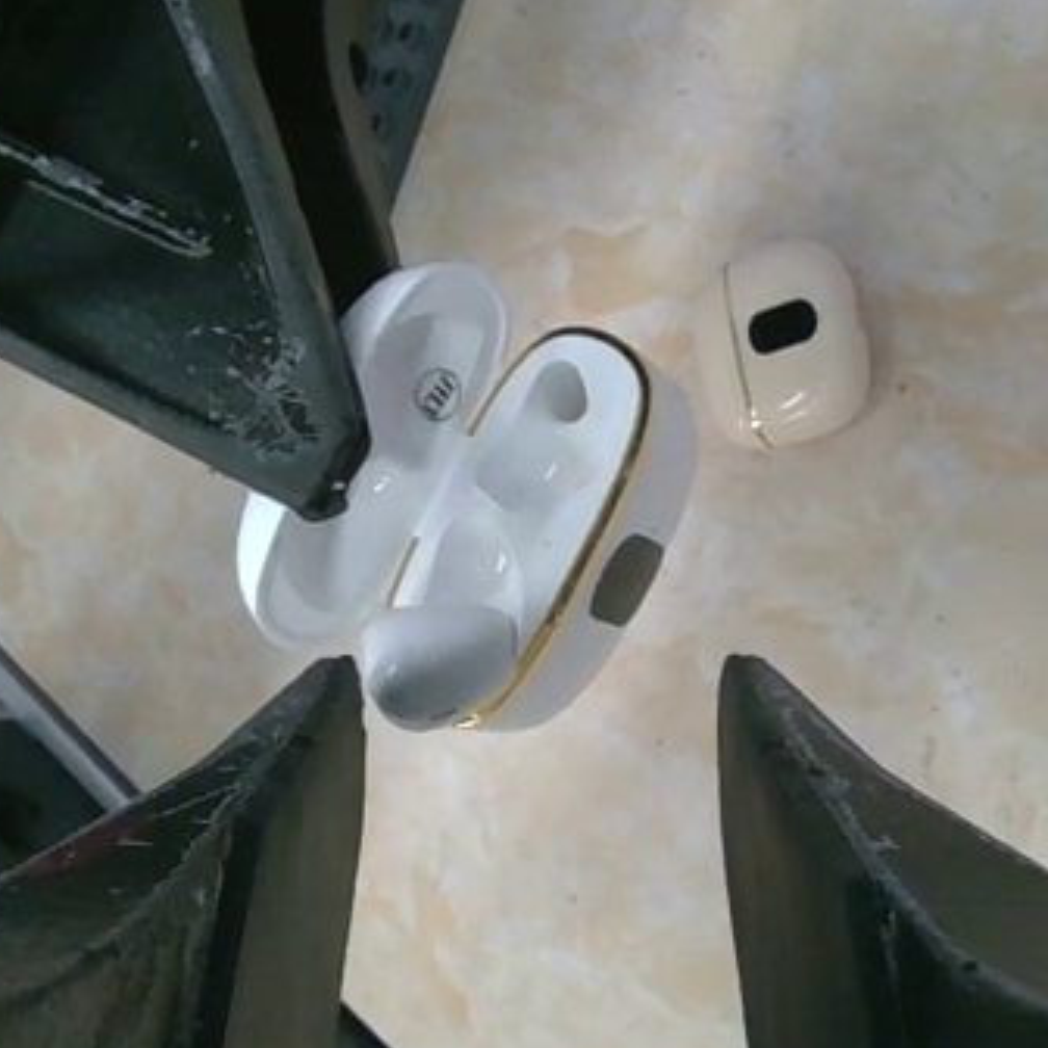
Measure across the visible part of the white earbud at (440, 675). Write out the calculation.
Real span ~ 1.5 cm
Edge pixels: (433, 603), (446, 724)
Apparent span = sqrt((446 - 433)**2 + (724 - 603)**2) = 122 px
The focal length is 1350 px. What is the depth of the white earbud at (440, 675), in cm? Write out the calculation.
Depth = focal length * real span / apparent span = 1350 * 1.5 / 122 = 16.6 cm
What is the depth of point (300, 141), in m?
0.20
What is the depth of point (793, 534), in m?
0.36
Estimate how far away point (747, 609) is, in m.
0.37
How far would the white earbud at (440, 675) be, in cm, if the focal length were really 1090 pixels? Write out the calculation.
Depth = focal length * real span / apparent span = 1090 * 1.5 / 122 = 13.4 cm
